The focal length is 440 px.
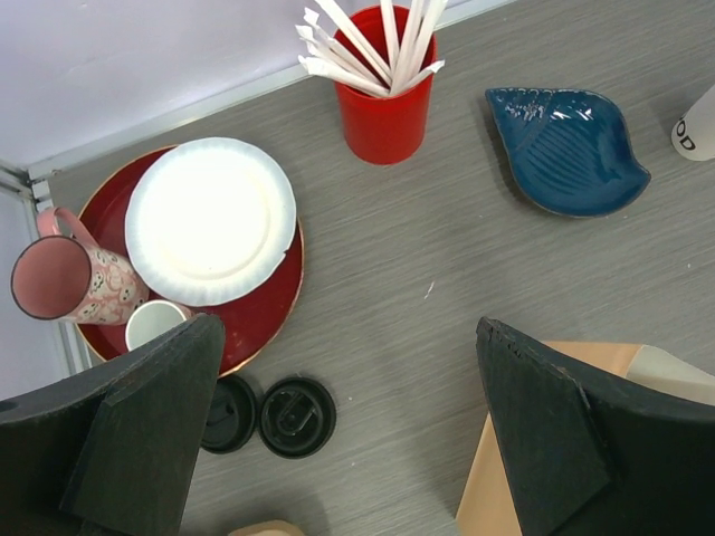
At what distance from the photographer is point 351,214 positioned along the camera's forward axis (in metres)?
0.558

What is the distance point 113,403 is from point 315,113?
55.7 cm

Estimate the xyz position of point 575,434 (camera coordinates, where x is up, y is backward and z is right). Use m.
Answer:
(-0.032, -0.084, 0.042)

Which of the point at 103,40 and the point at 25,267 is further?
the point at 103,40

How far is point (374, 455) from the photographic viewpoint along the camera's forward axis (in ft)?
1.654

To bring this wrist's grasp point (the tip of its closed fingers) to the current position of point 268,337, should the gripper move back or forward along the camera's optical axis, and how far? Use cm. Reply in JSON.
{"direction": "forward", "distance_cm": 36.3}

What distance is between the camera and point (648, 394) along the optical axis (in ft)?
0.261

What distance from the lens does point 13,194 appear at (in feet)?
2.012

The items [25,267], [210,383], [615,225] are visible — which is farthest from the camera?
[615,225]

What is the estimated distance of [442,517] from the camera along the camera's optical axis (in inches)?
19.20

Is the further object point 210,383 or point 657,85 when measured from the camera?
point 657,85

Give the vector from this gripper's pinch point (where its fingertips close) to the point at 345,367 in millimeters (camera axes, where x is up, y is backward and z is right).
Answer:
(-98, -375, -12)

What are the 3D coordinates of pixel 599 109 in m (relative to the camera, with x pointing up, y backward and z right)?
(0.195, -0.529, 0.293)

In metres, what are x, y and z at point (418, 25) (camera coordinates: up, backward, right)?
(0.242, -0.429, 0.059)

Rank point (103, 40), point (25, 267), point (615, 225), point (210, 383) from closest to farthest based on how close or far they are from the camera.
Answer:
point (210, 383)
point (25, 267)
point (103, 40)
point (615, 225)

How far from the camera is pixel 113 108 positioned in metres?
0.575

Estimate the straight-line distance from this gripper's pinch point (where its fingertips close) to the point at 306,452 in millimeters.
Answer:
384

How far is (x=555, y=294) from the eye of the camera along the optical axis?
523 millimetres

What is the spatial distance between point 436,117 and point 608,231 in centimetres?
25.8

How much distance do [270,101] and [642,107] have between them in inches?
19.15

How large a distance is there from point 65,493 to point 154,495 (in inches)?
1.34

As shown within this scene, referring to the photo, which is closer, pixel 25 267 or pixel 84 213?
pixel 25 267

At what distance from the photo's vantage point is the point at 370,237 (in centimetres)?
55.1

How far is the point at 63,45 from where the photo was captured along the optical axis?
0.468 metres

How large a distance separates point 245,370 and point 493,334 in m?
0.450

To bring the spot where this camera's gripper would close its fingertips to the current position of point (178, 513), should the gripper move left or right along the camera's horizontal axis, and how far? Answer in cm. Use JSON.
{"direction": "left", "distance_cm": 4.4}

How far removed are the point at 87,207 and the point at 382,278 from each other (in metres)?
0.386
